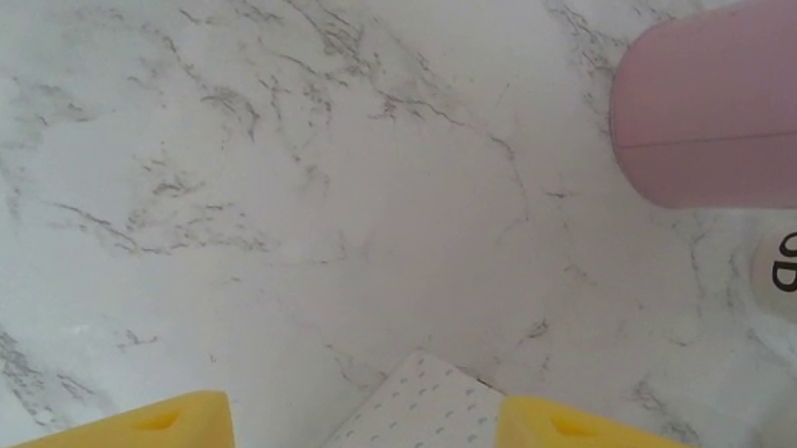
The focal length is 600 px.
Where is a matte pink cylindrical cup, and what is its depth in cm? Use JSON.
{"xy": [731, 97], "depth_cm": 25.8}
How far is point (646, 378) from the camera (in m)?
0.345
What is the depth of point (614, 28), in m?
0.317
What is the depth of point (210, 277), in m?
0.247
